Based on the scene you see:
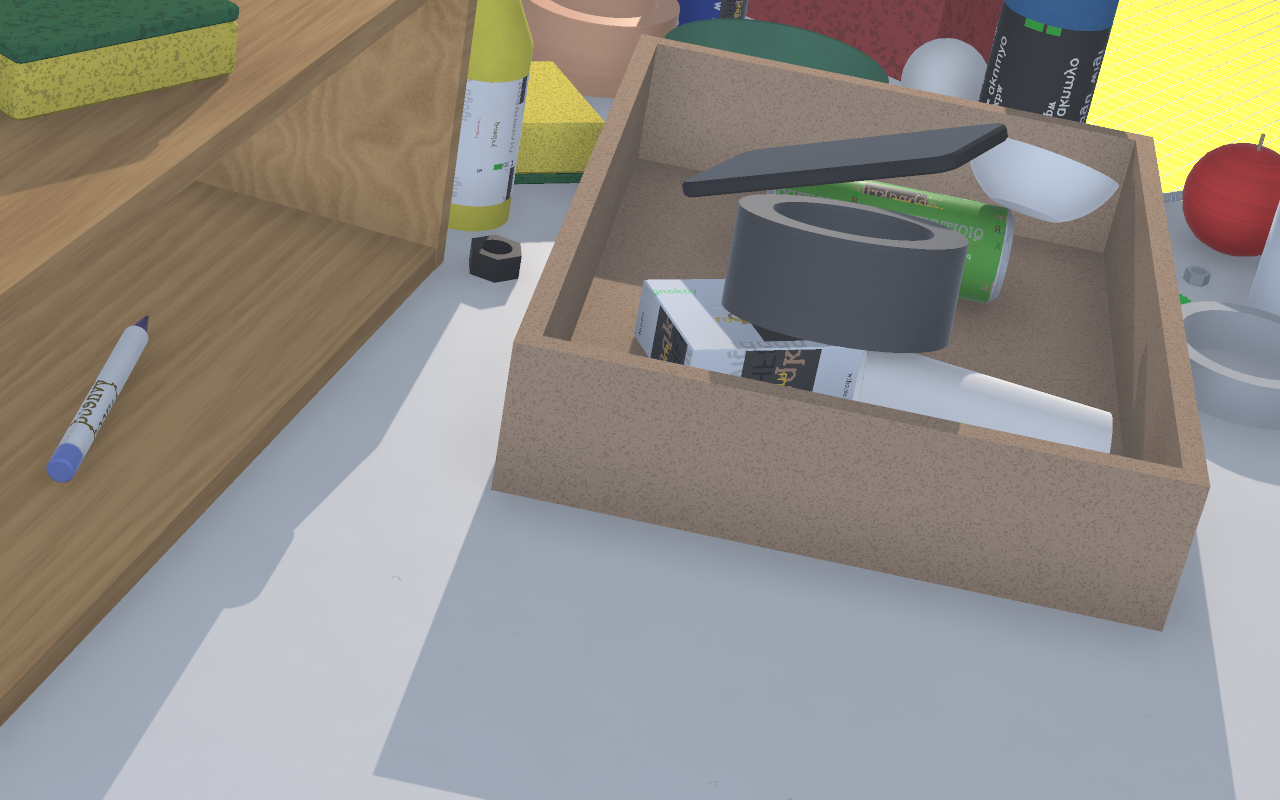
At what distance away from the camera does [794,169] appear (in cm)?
115.5

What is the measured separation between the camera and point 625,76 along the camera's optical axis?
1.255 m

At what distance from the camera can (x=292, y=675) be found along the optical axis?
0.867m

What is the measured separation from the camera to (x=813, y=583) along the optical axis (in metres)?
0.980

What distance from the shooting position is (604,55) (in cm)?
140.8

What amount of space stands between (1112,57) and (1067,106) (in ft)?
7.825

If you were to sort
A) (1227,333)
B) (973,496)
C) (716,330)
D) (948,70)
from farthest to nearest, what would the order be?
(948,70) > (1227,333) > (716,330) > (973,496)

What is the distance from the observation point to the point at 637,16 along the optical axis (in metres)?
1.477

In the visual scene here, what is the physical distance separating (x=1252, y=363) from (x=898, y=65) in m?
1.510

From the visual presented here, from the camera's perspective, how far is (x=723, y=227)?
127.6 centimetres

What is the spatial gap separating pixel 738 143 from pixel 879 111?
84mm

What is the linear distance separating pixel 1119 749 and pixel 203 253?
0.509 m

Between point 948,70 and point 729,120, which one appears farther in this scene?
point 948,70

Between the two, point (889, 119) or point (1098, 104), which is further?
point (1098, 104)

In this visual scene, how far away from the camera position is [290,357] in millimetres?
1052

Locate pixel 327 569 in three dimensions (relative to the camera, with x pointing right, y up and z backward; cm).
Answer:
(-12.8, -6.9, -93.2)

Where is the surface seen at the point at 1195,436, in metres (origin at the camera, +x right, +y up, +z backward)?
(0.242, -0.016, -0.992)

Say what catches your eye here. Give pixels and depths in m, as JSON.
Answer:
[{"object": "nut", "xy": [1196, 276], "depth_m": 1.315}]
